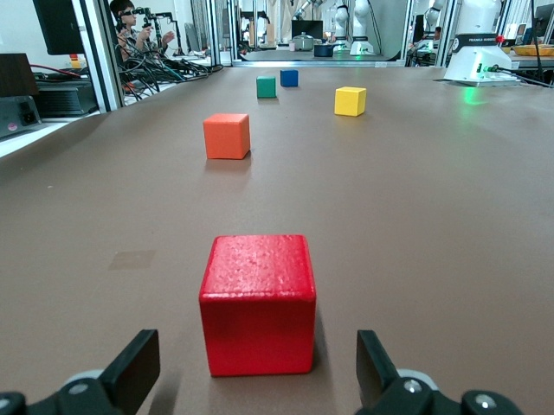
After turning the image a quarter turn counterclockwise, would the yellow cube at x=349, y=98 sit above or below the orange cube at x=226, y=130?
above
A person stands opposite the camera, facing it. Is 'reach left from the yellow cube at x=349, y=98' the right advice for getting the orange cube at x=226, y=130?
no
